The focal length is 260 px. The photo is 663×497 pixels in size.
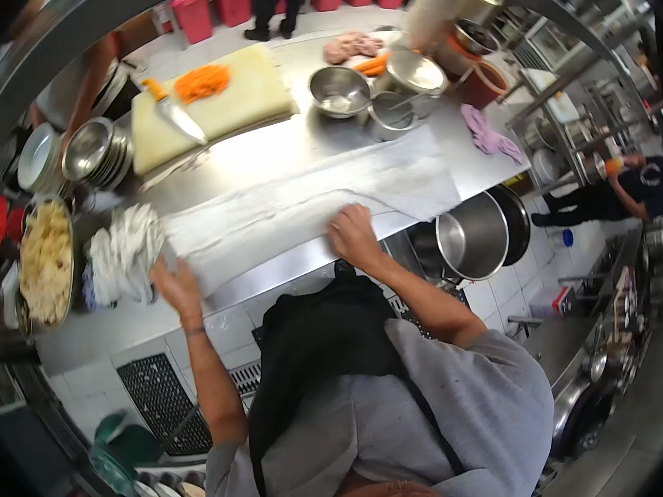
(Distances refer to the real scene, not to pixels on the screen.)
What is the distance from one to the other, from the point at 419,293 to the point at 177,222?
0.554 metres

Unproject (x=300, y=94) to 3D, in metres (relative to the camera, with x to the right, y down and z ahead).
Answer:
(-0.087, -0.419, 0.605)

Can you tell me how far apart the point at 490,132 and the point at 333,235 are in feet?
2.171

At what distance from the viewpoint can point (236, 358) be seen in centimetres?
120.7

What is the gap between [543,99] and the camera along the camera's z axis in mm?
528

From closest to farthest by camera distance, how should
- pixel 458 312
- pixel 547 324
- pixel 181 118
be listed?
pixel 458 312
pixel 181 118
pixel 547 324

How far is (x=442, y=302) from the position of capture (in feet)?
1.423

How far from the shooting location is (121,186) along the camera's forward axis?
50.1 centimetres

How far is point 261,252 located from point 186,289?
0.182 metres

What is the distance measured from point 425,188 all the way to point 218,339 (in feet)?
4.006

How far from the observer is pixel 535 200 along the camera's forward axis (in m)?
1.551

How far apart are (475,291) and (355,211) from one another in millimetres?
1351

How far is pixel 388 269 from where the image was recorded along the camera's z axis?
476 millimetres

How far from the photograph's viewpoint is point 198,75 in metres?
0.524

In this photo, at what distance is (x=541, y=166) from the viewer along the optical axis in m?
1.053

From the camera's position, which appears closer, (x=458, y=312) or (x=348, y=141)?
(x=458, y=312)

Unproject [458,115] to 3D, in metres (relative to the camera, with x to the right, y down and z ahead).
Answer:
(0.412, -0.431, 0.672)

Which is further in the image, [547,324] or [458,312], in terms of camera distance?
[547,324]

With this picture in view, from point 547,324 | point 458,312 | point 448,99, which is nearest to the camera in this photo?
point 458,312

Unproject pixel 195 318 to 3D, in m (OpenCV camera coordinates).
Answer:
(-0.261, 0.137, 0.429)

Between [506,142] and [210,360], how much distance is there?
41.03 inches

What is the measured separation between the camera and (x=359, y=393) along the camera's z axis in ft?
0.761
